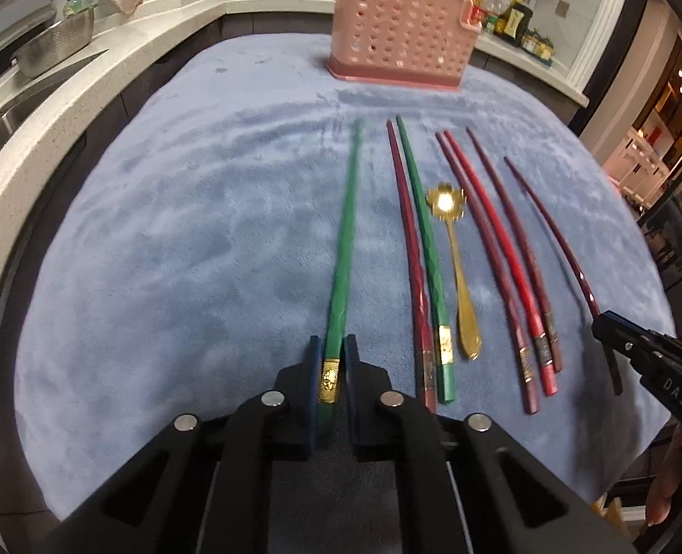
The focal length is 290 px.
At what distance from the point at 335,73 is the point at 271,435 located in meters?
0.36

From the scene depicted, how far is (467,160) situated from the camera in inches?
8.60

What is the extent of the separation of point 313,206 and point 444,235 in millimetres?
87

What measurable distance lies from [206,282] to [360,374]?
0.298 ft

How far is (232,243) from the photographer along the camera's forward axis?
148 mm

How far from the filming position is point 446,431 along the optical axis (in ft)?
0.24

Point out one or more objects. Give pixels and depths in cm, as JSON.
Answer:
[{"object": "basket", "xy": [402, 37], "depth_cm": 23.4}, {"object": "green chopstick", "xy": [343, 264], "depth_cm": 15.2}, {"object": "gold flower-shaped spoon", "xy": [455, 264], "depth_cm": 16.8}, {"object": "bench", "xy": [192, 246], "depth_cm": 14.2}]

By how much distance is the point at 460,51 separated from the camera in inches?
10.19

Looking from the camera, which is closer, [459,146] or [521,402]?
[521,402]

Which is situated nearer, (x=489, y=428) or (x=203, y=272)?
(x=489, y=428)

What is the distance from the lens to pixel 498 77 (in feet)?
1.46

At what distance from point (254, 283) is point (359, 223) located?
0.07 m

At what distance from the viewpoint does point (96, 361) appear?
0.10 m

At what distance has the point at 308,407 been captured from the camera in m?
0.08

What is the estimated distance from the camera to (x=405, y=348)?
13.7 centimetres

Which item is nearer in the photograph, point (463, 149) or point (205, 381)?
point (205, 381)

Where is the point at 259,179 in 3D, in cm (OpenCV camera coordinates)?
(-5.3, -6.4, 17.4)

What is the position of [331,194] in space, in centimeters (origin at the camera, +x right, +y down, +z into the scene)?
(-0.6, -5.2, 17.6)
